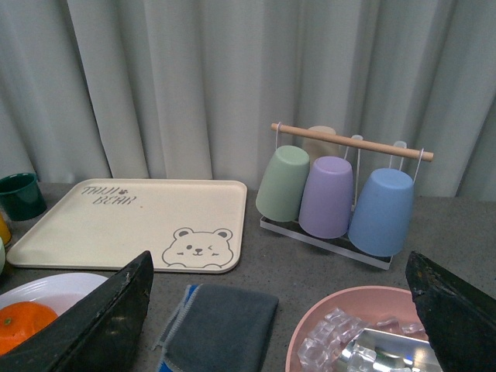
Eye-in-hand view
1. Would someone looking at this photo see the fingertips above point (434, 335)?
yes
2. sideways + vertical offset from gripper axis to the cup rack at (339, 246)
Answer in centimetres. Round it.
right by 14, then down by 26
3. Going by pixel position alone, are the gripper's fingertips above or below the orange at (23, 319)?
above
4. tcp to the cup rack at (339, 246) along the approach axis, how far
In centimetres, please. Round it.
31
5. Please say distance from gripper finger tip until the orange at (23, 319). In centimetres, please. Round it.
38
